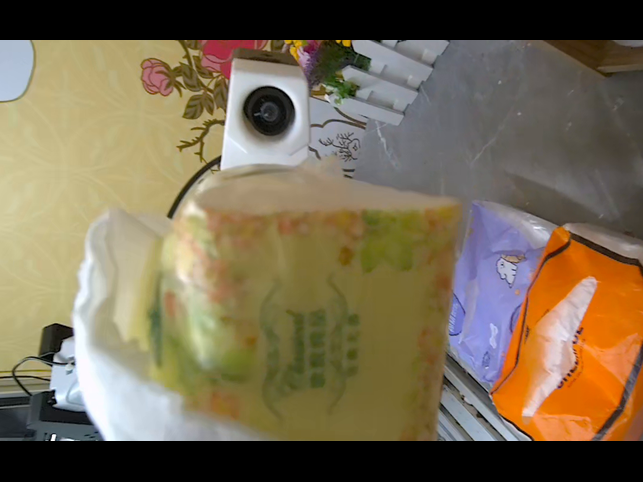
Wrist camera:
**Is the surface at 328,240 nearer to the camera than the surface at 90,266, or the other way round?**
the surface at 328,240

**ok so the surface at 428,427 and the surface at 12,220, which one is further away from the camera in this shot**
the surface at 12,220

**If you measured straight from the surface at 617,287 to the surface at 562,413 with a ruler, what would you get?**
approximately 8.9 centimetres

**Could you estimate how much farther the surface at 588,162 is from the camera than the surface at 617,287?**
approximately 10.0 centimetres

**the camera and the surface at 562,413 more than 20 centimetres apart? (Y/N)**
Y

